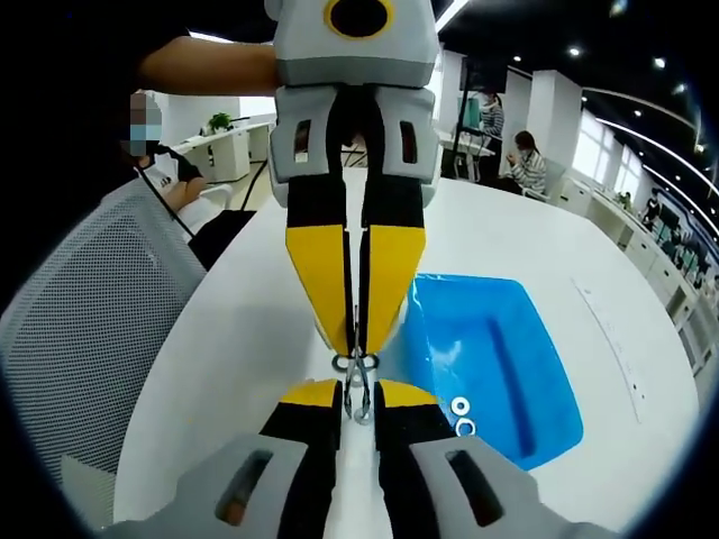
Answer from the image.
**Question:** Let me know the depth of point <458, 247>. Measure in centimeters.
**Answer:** Somewhere near 34.2 centimeters.

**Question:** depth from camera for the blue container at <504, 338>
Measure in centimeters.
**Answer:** Approximately 20.4 centimeters.

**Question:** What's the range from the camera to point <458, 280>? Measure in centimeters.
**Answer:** It's about 20.1 centimeters away.

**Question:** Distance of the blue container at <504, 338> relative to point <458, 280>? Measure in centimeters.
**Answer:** That's roughly 8.4 centimeters.

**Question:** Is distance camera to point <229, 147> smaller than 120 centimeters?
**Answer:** no

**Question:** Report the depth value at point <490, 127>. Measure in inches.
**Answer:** Around 56.5 inches.

